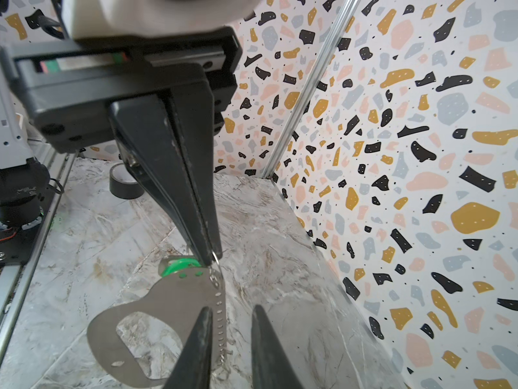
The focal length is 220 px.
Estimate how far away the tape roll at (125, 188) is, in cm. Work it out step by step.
Actual span ~ 9.5 cm
Opposite edges: (110, 169), (133, 198)
Apparent span = sqrt((133 - 110)**2 + (198 - 169)**2) = 37 px
Distance from the camera = focal length * actual span / apparent span = 220 * 9.5 / 37 = 56.5 cm
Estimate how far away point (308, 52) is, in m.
0.742
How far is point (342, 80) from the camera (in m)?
0.705
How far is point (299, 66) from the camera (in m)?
0.762
